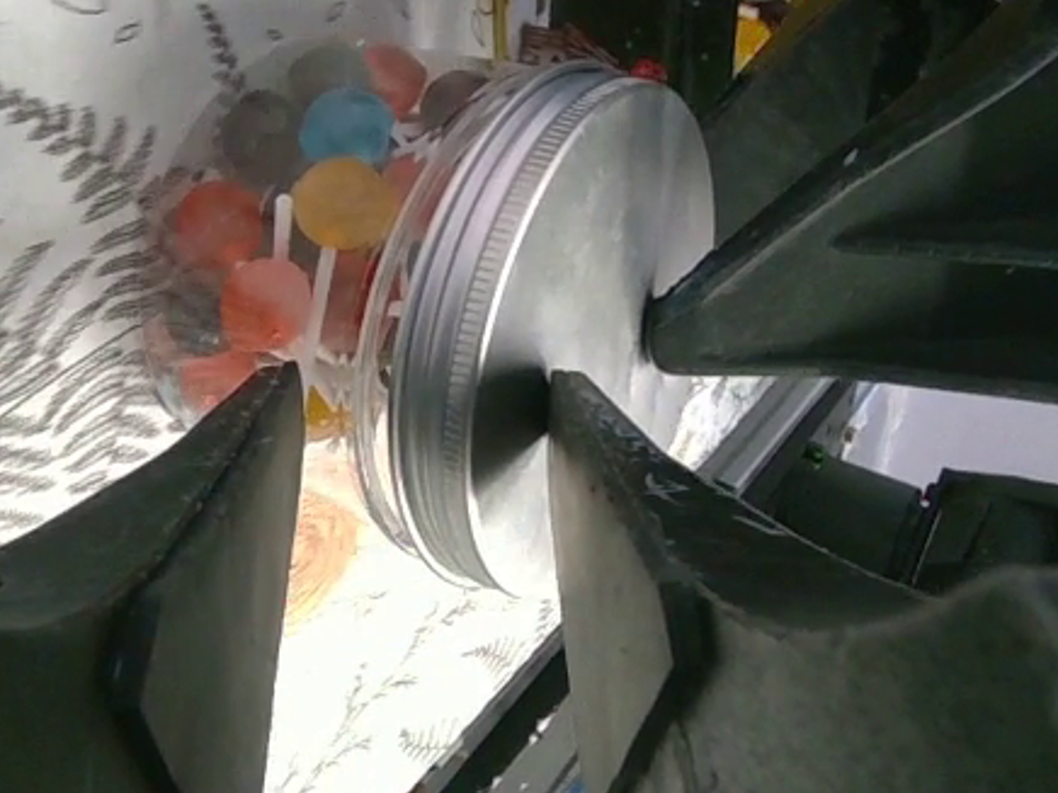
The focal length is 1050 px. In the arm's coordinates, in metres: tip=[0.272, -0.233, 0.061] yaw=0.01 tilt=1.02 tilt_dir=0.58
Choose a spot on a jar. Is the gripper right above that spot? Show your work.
Jar: pixel (438, 212)
Going straight down, the gripper lands at: (232, 320)
Offset right in the picture ~ -0.002 m
Offset up in the picture ~ 0.029 m
Picture right, in the arm's axes = (cos(yaw), sin(yaw)) = (cos(0.01), sin(0.01)) = (1.000, 0.010)
Picture up, in the arm's axes = (-sin(yaw), cos(yaw)) = (-0.010, 1.000)
Move = offset right * picture right + offset up * picture up = -0.002 * (1.000, 0.010) + 0.029 * (-0.010, 1.000) = (-0.002, 0.029) m
Target = tip + move = (0.272, -0.233) + (-0.002, 0.029) = (0.270, -0.204) m
Distance to move = sqrt((-0.002)**2 + 0.029**2) = 0.029 m
Lined up (within 0.02 m)? 0.029 >= 0.02, so no
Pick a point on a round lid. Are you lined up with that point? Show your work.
Round lid: pixel (573, 219)
Going straight down, the gripper lands at: (232, 320)
Offset right in the picture ~ 0.013 m
Offset up in the picture ~ 0.026 m
Picture right, in the arm's axes = (cos(yaw), sin(yaw)) = (cos(0.01), sin(0.01)) = (1.000, 0.010)
Picture up, in the arm's axes = (-sin(yaw), cos(yaw)) = (-0.010, 1.000)
Move = offset right * picture right + offset up * picture up = 0.013 * (1.000, 0.010) + 0.026 * (-0.010, 1.000) = (0.013, 0.026) m
Target = tip + move = (0.272, -0.233) + (0.013, 0.026) = (0.285, -0.207) m
Distance to move = sqrt(0.013**2 + 0.026**2) = 0.029 m
Lined up (within 0.02 m)? 0.029 >= 0.02, so no
